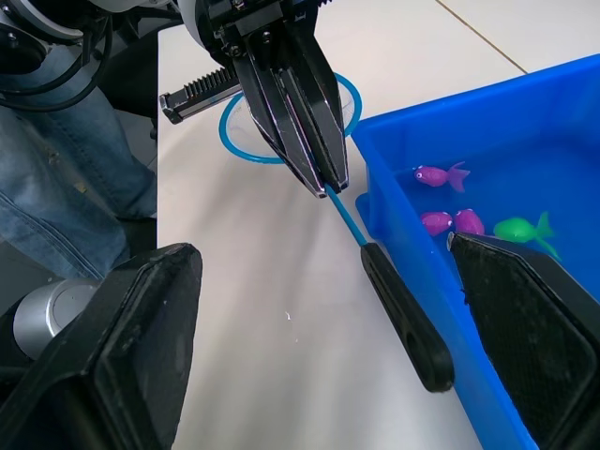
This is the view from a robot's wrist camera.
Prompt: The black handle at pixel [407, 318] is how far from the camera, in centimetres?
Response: 7.3 centimetres

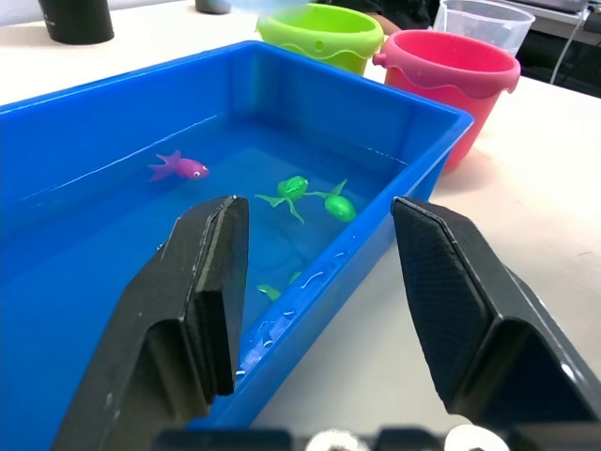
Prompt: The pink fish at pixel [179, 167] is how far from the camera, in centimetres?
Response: 25.9 centimetres

